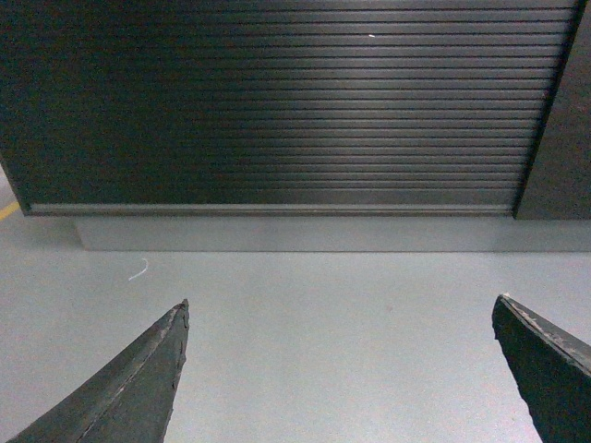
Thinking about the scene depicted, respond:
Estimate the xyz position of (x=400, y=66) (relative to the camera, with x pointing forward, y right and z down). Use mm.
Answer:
(803, 204, -348)

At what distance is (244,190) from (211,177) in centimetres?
8.6

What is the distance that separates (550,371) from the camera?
0.08 metres

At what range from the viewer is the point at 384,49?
30.94 inches

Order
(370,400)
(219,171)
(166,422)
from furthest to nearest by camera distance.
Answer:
(219,171), (370,400), (166,422)

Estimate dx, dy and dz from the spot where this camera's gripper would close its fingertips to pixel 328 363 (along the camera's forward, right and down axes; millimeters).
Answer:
(697, 40, 263)

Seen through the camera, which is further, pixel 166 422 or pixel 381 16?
pixel 381 16

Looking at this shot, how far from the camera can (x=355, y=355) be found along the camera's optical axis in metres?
0.82

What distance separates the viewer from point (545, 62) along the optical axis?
2.587 ft

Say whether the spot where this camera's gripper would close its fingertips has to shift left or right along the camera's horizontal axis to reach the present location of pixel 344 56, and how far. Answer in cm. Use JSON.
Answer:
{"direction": "right", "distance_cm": 7.6}

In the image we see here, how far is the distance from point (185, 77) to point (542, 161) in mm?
843

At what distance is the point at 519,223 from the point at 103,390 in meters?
1.18

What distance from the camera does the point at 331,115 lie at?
0.86m

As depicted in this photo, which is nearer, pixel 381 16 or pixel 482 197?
pixel 381 16

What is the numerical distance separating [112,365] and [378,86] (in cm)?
84.8

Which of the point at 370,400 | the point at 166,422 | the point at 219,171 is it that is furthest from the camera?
the point at 219,171

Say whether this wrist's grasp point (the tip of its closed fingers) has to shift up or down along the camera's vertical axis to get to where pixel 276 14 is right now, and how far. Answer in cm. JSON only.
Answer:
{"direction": "up", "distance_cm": 46.5}

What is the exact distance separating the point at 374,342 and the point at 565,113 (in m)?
0.67

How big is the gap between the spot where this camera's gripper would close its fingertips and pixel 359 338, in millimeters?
803

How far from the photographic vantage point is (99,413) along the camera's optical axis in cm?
6.5

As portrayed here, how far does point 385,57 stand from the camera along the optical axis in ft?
2.60

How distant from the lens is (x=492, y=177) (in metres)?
0.94

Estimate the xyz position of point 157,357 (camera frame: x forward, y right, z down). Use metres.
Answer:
(0.081, -0.032, 0.028)

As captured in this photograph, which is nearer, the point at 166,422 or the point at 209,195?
the point at 166,422

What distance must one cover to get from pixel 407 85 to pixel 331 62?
176mm

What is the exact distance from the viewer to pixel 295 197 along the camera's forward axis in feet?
3.21

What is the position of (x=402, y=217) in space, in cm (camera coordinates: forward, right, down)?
(104.5, 27.0, -3.2)
